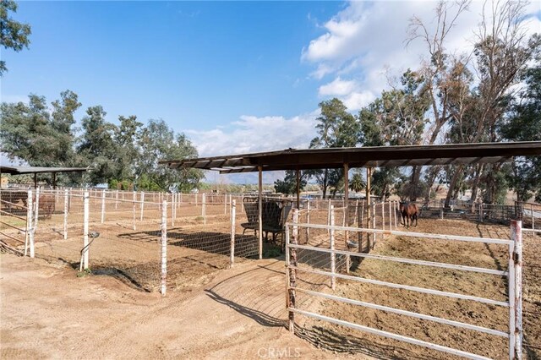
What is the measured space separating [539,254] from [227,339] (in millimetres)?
9509

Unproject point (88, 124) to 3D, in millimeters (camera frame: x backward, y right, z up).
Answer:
(-34469, -21446, 6518)

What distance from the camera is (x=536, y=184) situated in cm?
2245

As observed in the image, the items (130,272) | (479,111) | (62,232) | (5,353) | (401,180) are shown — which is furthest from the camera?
(401,180)

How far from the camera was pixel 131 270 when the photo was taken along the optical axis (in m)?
6.31

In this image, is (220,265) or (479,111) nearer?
(220,265)

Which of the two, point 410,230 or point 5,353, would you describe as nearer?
point 5,353

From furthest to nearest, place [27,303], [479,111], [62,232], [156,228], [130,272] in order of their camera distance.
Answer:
[479,111] > [156,228] > [62,232] > [130,272] > [27,303]

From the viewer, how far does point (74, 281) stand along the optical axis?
5.44m

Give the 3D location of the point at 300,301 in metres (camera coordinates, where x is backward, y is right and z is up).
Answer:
(-4.40, 0.45, -1.82)

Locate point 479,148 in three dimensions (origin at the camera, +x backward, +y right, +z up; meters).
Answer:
(-4.96, 3.54, 0.54)

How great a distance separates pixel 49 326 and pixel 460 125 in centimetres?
2549

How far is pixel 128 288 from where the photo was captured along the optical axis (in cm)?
517

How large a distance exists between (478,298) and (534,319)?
2946mm

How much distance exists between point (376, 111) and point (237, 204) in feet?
66.0

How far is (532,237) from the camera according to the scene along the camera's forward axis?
36.8 feet

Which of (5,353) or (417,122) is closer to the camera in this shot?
(5,353)

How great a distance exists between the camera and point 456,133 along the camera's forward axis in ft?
95.7

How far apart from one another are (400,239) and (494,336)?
26.3 feet

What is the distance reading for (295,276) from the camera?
12.4 feet

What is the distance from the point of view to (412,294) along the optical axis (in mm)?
5270

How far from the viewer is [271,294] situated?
186 inches

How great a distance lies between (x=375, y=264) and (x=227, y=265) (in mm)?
3690
